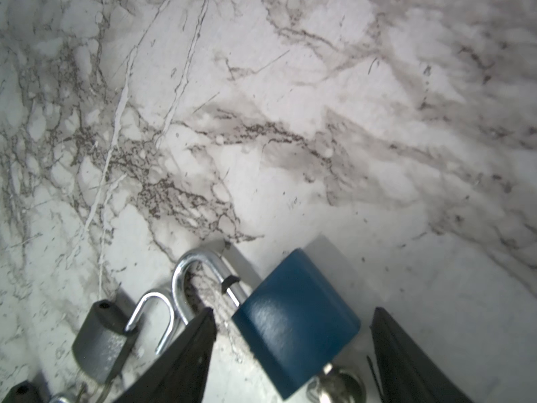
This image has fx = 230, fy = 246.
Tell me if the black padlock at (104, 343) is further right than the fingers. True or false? False
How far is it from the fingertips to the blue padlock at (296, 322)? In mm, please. Around 4 millimetres to the blue padlock at (296, 322).
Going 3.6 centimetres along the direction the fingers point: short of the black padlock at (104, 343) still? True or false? False
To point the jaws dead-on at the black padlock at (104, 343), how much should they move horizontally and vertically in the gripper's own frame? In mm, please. Go 105 millimetres left and 38 millimetres down.
